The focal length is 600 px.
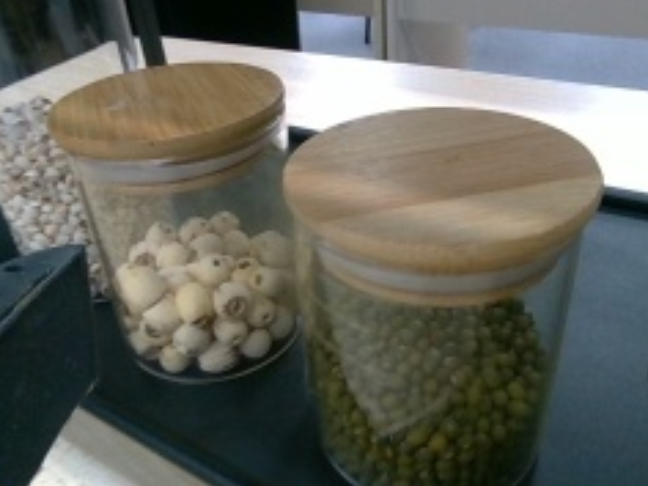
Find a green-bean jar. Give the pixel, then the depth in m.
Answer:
(435,319), 0.148 m

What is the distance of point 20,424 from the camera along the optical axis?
7.4cm

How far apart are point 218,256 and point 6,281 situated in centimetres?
13.6

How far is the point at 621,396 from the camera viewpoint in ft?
0.729

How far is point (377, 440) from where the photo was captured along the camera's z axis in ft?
0.578

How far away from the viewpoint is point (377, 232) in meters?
0.143

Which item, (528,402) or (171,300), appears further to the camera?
(171,300)

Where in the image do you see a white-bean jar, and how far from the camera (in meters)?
[182, 226], 0.203 meters

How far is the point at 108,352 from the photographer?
258 millimetres

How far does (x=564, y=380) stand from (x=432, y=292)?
0.115m

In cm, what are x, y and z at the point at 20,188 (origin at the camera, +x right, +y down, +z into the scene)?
(-12.5, -2.3, 24.2)

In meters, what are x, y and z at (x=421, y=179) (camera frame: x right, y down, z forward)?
(0.026, -0.017, 0.162)

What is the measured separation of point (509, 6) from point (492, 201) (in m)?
1.847

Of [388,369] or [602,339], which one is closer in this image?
[388,369]

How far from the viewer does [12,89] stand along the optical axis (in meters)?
0.217

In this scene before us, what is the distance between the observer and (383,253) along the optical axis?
140 millimetres

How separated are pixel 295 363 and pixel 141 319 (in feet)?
0.211

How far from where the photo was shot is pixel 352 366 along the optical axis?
165mm

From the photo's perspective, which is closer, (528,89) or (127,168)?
(127,168)
